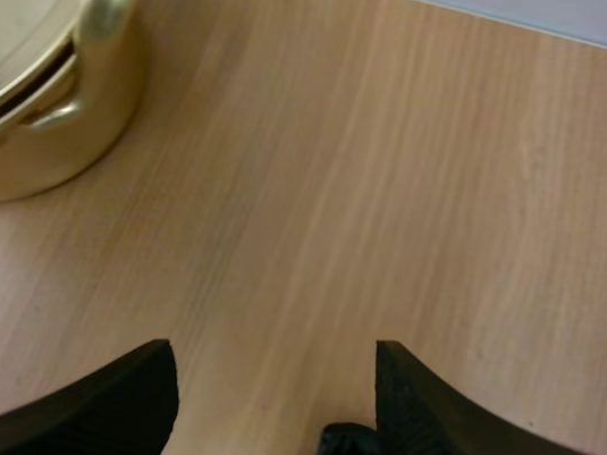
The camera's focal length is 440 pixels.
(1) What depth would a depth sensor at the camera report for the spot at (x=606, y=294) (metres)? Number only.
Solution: 0.178
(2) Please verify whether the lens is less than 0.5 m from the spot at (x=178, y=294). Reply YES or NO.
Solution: YES
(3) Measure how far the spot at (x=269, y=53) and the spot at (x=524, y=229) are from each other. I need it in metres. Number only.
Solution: 0.148
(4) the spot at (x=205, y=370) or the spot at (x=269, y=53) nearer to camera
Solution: spot at (x=205, y=370)
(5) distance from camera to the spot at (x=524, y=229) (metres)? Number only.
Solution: 0.188
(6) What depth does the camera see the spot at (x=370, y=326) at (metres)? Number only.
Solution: 0.181
